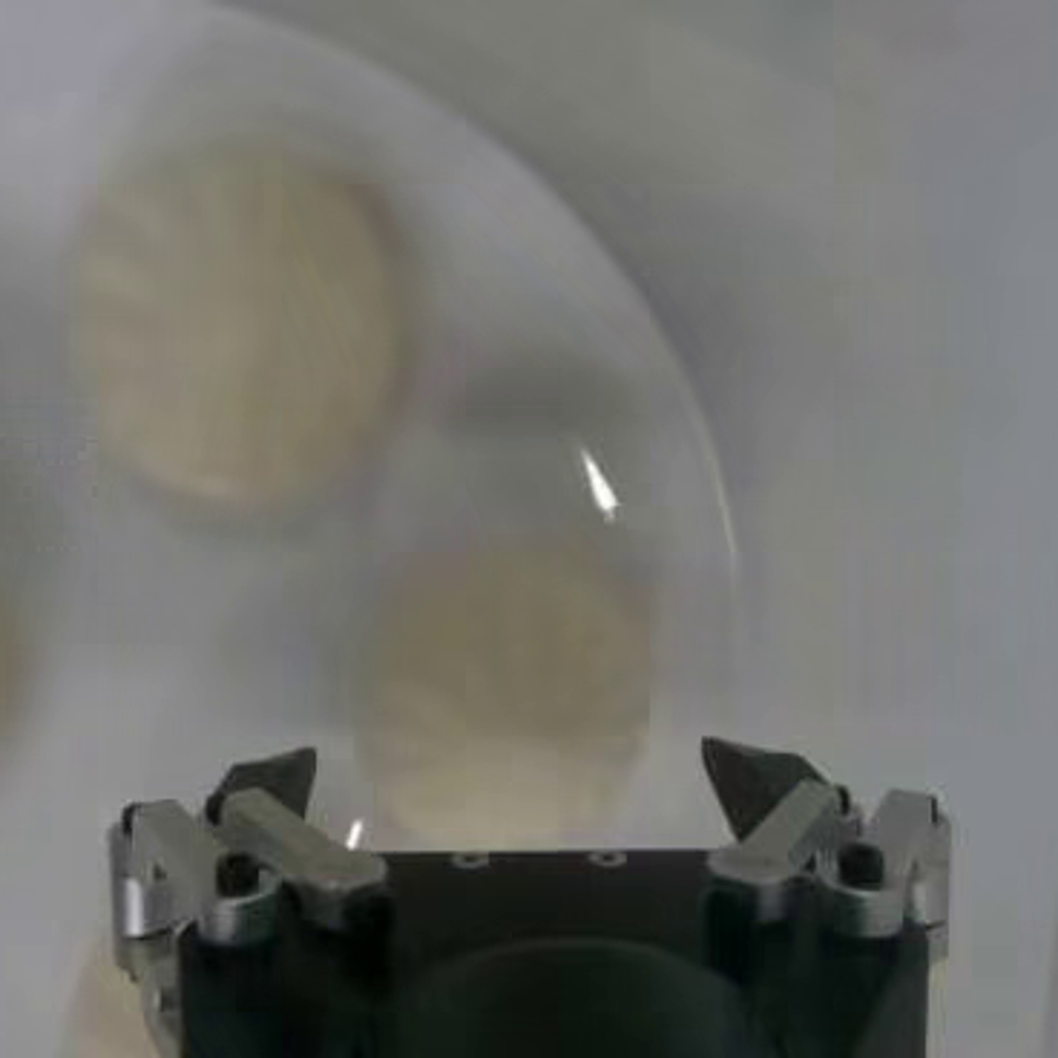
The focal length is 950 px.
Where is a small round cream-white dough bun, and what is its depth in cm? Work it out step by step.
Position in the image: (240, 291)
Edge pixels: (240, 148), (240, 507)
Size in pixels = 507 − 148 = 359 px
Physical size ≈ 8.7 cm
Depth = focal length × physical size / size in pixels = 950 × 8.7 / 359 = 23.0 cm
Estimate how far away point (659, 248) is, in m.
0.277
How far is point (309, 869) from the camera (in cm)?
15.1
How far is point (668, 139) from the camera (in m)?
0.277
